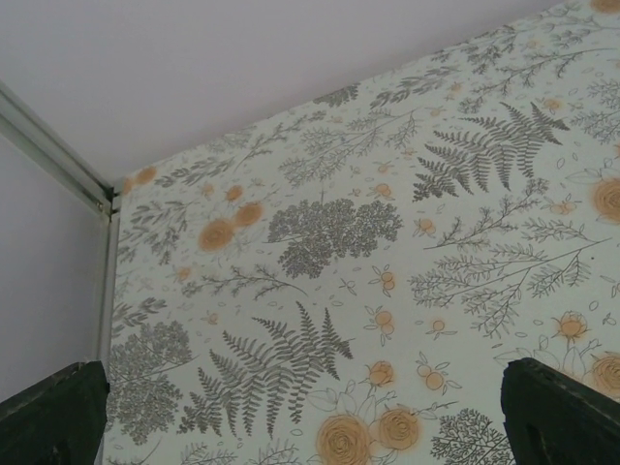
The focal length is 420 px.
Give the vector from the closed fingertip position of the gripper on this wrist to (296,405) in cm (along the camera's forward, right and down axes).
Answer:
(22.8, -0.9, 9.9)

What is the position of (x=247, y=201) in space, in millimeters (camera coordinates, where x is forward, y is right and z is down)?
(454, -68, -33)

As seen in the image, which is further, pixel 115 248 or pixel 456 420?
pixel 115 248

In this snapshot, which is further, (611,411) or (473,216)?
(473,216)

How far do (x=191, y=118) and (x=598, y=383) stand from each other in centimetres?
47.5

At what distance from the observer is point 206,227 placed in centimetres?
45.0

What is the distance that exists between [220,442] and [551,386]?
0.304 m

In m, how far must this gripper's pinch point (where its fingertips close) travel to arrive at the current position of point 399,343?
0.249

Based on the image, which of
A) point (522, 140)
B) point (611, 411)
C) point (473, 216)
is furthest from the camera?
point (522, 140)

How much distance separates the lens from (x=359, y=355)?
33.1 centimetres

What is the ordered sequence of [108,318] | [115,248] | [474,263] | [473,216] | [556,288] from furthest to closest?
[115,248], [108,318], [473,216], [474,263], [556,288]

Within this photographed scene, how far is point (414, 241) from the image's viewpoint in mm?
373

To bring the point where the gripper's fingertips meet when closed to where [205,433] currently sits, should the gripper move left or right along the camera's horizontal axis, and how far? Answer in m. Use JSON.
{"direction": "left", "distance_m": 0.082}

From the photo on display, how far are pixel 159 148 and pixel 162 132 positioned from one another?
1.07 inches

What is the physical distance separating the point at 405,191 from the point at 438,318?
0.129m

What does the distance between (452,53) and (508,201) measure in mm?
216

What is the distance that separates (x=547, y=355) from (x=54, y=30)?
515mm

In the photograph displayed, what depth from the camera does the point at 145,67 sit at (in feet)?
1.473

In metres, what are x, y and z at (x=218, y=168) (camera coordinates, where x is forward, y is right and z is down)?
(0.497, -0.110, -0.077)

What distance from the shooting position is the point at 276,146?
0.488 m

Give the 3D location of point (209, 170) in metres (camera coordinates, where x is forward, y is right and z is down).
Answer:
(0.498, -0.120, -0.074)

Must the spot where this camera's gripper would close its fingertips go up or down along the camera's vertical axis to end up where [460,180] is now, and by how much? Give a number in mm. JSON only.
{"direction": "up", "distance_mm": 82}

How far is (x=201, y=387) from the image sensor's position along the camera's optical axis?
35.3cm

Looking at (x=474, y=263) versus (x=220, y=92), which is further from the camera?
(x=220, y=92)

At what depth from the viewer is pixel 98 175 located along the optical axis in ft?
1.801

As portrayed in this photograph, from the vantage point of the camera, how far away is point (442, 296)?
13.34 inches

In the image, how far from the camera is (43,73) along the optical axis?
43.0 centimetres
